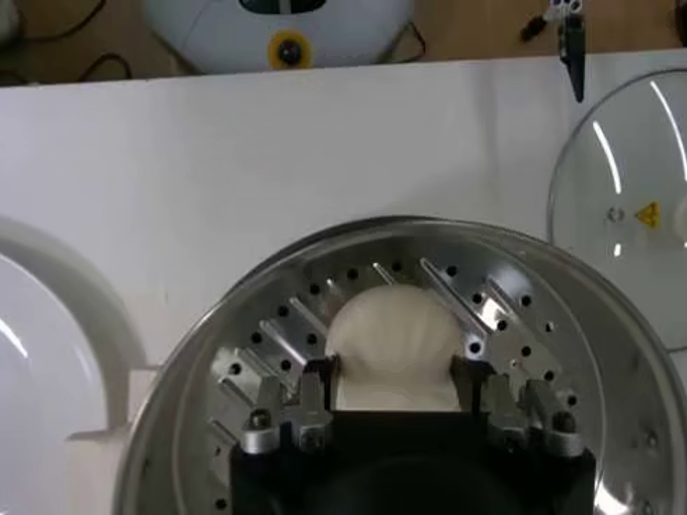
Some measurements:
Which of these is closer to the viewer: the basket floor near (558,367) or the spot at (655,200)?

the basket floor near (558,367)

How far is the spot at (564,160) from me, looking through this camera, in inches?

about 17.3in

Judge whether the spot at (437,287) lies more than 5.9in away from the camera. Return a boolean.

true

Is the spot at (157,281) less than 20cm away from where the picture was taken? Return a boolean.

false

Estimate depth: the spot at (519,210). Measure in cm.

about 44.0cm

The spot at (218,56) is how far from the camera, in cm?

about 89.6cm

